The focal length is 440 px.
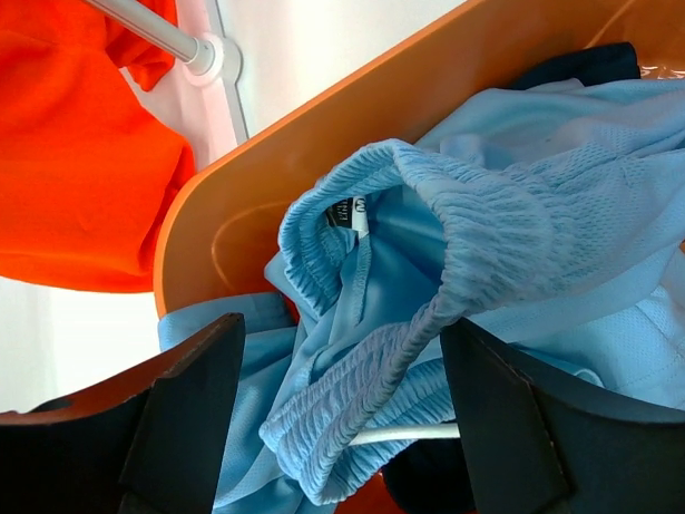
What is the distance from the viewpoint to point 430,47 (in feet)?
0.738

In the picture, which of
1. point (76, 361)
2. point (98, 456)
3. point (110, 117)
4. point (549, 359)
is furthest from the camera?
point (76, 361)

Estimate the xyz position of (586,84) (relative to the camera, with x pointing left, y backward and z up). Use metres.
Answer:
(-0.151, -0.269, 0.107)

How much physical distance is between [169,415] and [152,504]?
0.016 meters

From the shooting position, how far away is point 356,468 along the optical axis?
0.611ft

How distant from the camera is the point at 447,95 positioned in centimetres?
27.3

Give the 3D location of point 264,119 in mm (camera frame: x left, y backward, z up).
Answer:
(79, -445, 139)

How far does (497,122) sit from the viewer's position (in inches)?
10.40

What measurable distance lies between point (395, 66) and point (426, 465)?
0.251m

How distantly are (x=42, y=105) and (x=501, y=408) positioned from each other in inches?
16.23

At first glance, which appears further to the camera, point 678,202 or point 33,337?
point 33,337

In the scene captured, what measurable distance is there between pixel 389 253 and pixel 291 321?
14.8 cm

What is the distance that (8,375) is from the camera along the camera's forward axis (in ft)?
1.899

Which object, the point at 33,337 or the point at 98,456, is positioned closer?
the point at 98,456

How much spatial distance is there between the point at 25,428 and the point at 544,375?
0.290 ft

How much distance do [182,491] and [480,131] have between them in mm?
249

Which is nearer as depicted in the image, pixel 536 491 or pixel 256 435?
pixel 536 491

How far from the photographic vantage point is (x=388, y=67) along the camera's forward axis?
0.750 feet

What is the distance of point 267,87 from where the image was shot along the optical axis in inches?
17.56

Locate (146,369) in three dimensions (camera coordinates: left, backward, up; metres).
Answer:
(0.043, -0.095, -0.025)

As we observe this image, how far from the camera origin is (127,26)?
36.7 cm

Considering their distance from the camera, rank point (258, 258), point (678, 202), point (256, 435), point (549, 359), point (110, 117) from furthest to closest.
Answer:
point (110, 117), point (258, 258), point (256, 435), point (549, 359), point (678, 202)

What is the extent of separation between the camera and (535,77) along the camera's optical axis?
269 millimetres
